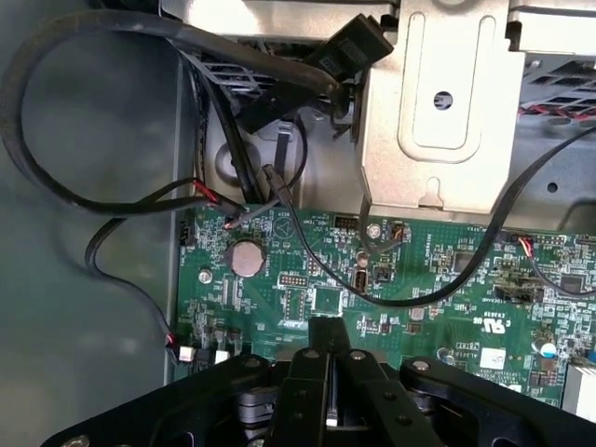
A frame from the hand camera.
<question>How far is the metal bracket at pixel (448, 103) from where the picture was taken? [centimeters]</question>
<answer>12 centimeters</answer>
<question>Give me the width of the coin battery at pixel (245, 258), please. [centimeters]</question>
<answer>2 centimeters</answer>
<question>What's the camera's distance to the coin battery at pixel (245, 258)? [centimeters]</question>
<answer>21 centimeters</answer>
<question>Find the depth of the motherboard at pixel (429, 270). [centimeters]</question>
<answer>21 centimeters</answer>
